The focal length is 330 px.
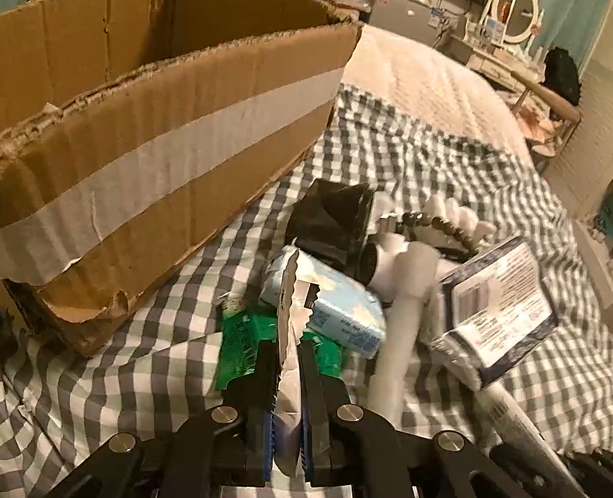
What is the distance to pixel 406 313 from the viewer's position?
19.2 cm

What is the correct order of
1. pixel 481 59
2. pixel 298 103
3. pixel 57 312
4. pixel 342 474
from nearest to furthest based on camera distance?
pixel 342 474, pixel 57 312, pixel 298 103, pixel 481 59

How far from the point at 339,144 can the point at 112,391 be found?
310 mm

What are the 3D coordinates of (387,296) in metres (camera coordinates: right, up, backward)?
(0.054, -0.031, -0.214)

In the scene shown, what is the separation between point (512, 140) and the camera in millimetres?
425

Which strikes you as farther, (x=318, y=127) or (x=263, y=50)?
(x=318, y=127)

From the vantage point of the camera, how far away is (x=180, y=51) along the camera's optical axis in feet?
0.991

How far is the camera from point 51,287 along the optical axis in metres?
0.087

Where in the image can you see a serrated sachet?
(289, 323)

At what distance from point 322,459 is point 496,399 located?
16.5 centimetres

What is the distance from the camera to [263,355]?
0.336 feet

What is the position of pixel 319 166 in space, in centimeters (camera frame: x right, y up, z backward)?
(1.3, 8.3, -32.5)

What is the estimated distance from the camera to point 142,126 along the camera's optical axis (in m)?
0.090

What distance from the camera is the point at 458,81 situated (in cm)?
46.0

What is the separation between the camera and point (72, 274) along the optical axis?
0.094 m

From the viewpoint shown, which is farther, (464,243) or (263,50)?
(464,243)

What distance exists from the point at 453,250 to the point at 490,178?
0.183 meters

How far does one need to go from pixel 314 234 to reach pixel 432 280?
3.21 inches
